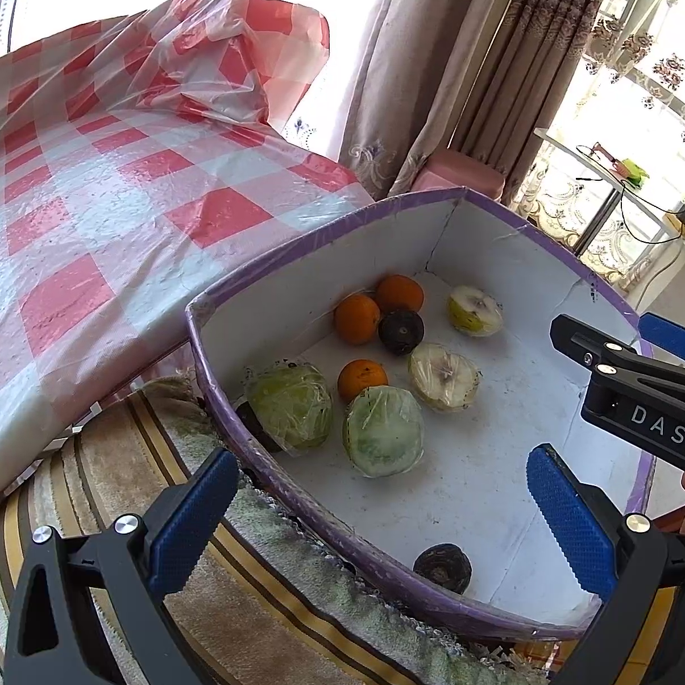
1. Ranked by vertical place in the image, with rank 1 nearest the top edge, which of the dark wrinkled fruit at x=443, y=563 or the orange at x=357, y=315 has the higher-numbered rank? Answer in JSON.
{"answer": "the dark wrinkled fruit"}
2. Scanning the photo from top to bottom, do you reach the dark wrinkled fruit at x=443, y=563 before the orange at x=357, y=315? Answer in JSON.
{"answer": "no"}
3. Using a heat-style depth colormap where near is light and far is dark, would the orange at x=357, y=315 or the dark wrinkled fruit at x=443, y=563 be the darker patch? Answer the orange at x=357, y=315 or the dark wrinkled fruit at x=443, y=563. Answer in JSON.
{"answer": "the orange"}
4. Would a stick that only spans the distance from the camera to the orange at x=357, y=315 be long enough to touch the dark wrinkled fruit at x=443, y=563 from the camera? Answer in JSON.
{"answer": "yes"}
